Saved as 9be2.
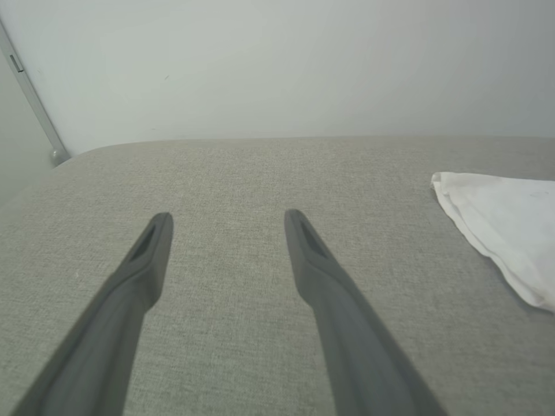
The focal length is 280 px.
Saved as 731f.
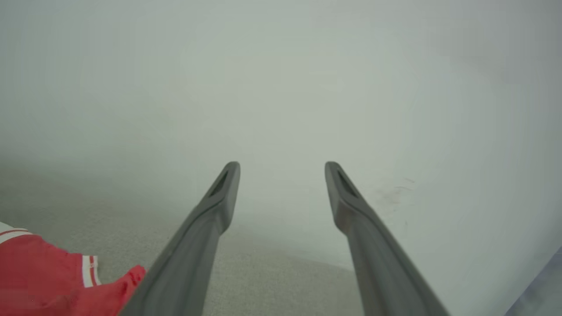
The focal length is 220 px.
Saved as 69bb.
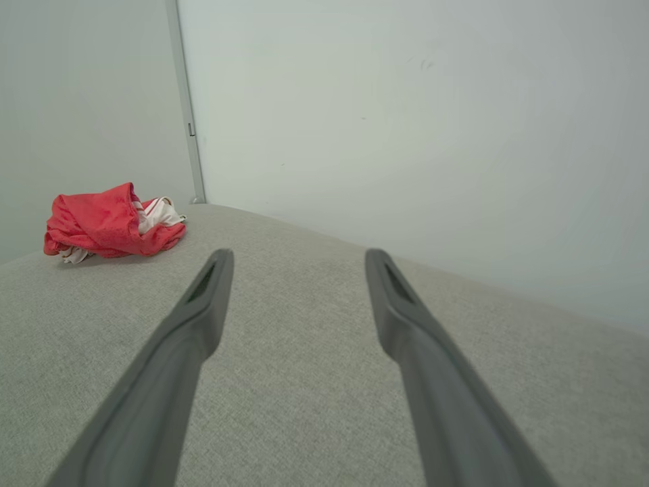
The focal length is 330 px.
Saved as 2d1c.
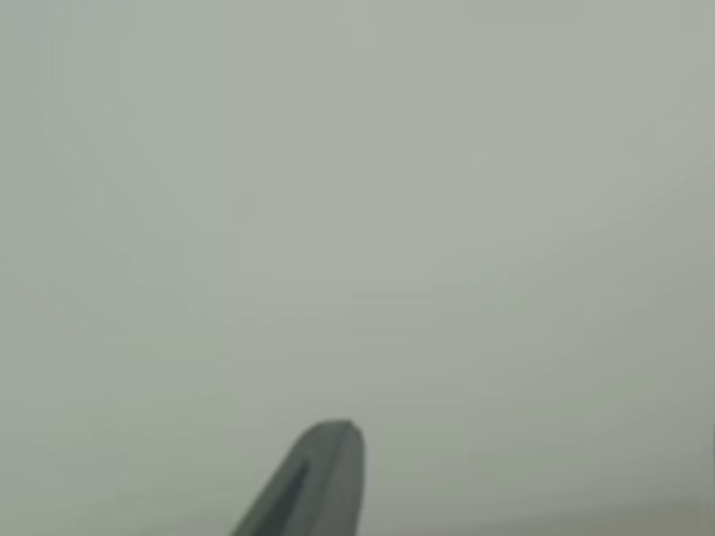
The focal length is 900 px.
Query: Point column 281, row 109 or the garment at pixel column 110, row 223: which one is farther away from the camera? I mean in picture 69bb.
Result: Point column 281, row 109.
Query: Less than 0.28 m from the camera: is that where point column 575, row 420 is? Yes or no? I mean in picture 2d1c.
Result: No.
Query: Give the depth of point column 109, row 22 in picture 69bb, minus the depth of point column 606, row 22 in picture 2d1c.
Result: 0.131 m.
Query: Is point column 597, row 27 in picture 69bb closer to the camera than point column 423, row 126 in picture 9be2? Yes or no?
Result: Yes.
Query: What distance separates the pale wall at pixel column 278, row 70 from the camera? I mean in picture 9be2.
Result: 0.511 m.
